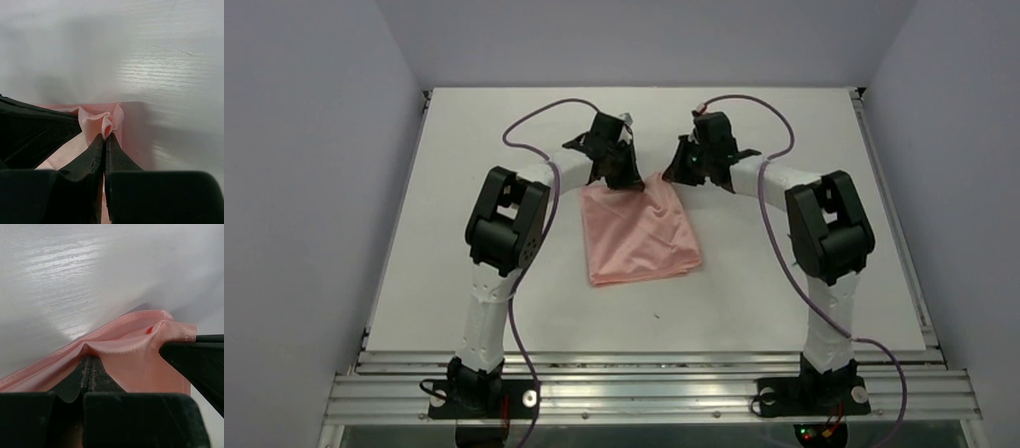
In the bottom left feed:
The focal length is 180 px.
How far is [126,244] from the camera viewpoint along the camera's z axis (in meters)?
0.140

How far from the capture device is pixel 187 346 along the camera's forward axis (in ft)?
0.433

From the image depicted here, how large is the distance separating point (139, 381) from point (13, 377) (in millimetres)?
117

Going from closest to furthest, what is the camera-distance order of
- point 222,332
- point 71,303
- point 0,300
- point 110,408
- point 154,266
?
point 110,408, point 0,300, point 71,303, point 154,266, point 222,332

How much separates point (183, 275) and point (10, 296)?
0.157 m

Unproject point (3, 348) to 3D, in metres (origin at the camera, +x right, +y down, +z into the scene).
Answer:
(-0.069, 0.008, 0.111)

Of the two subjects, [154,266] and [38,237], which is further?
[154,266]

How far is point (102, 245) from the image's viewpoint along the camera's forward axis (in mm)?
129

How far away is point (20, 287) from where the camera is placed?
4.20 inches

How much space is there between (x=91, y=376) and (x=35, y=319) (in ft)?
0.180

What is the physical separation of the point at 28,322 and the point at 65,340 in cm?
3.0

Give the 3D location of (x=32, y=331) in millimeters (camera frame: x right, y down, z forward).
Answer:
(-53, -3, 119)

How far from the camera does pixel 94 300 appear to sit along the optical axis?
138 millimetres

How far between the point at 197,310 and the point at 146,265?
9.7 centimetres

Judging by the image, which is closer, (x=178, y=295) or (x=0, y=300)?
(x=0, y=300)

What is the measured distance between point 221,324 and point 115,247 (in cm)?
19.7

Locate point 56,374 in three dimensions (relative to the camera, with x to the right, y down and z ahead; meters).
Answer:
(-0.042, 0.029, 0.135)

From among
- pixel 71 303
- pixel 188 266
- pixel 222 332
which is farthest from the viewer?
pixel 222 332

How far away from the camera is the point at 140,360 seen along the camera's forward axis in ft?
0.561

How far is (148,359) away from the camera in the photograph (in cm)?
17.4

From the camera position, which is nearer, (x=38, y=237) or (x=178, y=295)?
(x=38, y=237)

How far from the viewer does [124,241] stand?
0.137 m

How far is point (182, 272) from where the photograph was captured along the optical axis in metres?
0.184
